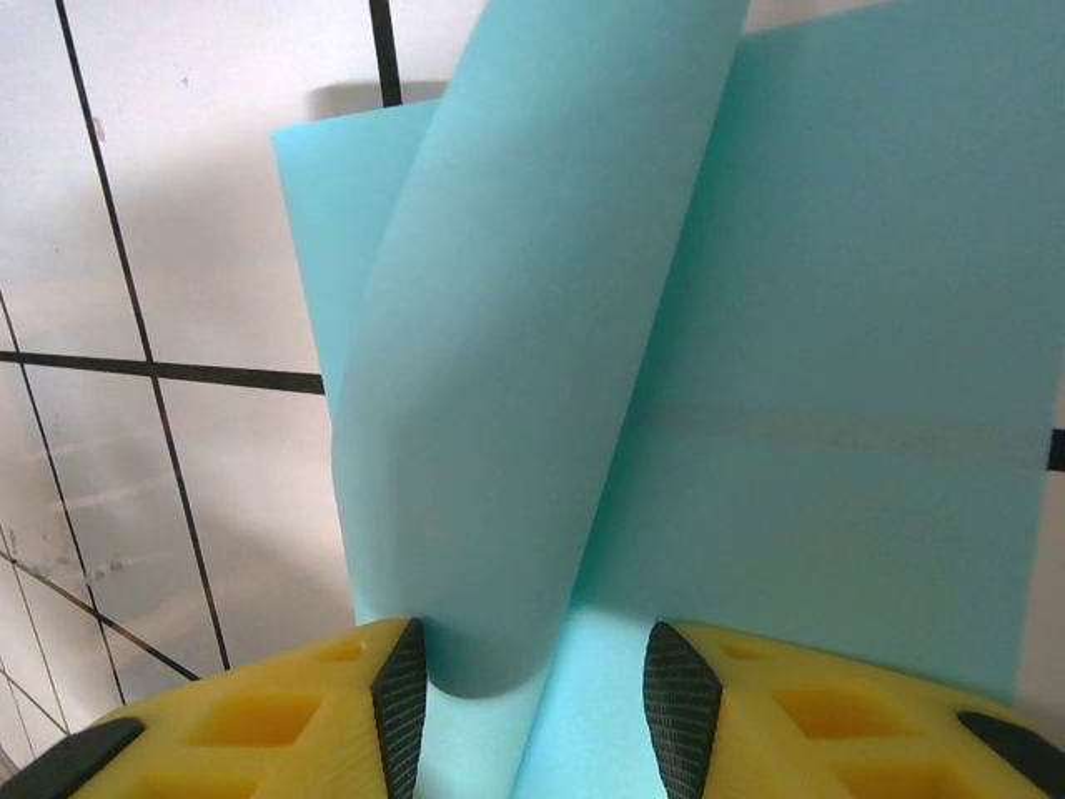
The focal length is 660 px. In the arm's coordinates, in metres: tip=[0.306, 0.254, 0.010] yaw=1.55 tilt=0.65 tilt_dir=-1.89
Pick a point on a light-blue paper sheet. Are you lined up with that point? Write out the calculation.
Light-blue paper sheet: pixel (829, 453)
Spot straight below the gripper: (570, 627)
Error right in the image ≈ 0.032 m
Error up in the image ≈ 0.034 m
Image right, in the arm's axes = (cos(yaw), sin(yaw)) = (cos(1.55), sin(1.55)) = (0.021, 1.000)
Image up, in the arm's axes = (-sin(yaw), cos(yaw)) = (-1.000, 0.021)
Move = error right × image right + error up × image up = 0.032 × (0.021, 1.000) + 0.034 × (-1.000, 0.021) = (-0.033, 0.033) m
Goal = tip + move = (0.306, 0.254) + (-0.033, 0.033) = (0.273, 0.287) m
Distance to move = √((-0.033)² + 0.033²) = 0.047 m
Lined up (within 0.02 m)? 0.047 ≥ 0.02, so no
